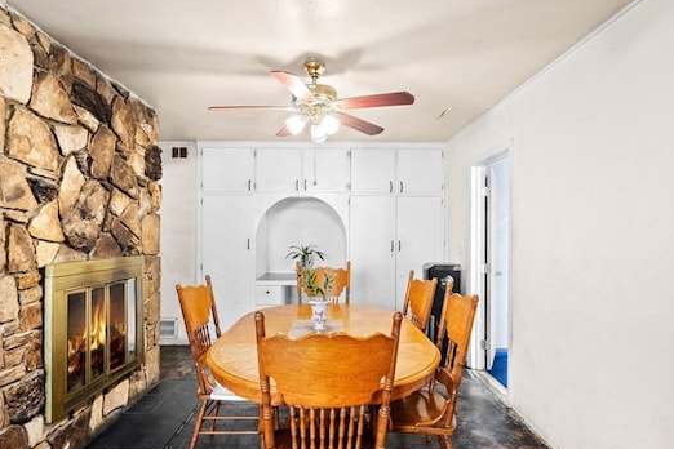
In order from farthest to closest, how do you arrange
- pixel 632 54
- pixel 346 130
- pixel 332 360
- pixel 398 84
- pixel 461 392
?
pixel 346 130
pixel 461 392
pixel 398 84
pixel 632 54
pixel 332 360

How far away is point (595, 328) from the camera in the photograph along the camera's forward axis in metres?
2.23

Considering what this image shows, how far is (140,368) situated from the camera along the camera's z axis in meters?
3.41

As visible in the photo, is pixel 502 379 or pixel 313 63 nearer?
pixel 313 63

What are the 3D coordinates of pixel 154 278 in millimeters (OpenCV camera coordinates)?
(-1576, 460, 3625)

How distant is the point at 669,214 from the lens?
175 centimetres

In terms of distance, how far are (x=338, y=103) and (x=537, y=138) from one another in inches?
54.4

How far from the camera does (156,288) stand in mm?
3706

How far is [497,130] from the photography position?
3529 millimetres

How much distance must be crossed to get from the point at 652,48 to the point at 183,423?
3.46m

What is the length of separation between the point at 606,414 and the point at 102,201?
3.17 metres

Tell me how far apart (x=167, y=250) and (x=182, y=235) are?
0.27 metres

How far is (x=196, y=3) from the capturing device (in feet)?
6.27

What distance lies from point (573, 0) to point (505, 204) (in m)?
2.90

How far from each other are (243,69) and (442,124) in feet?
7.35

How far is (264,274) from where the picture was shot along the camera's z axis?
5.42 metres

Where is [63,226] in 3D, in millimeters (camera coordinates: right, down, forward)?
(-1571, 10, 2401)

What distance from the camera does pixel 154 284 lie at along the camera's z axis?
3638mm

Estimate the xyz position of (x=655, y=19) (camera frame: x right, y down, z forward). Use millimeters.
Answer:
(1362, -878, 1823)

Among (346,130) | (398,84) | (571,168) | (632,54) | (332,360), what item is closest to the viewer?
(332,360)

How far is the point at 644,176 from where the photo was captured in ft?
6.18

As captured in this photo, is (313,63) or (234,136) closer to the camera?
(313,63)

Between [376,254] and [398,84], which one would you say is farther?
[376,254]
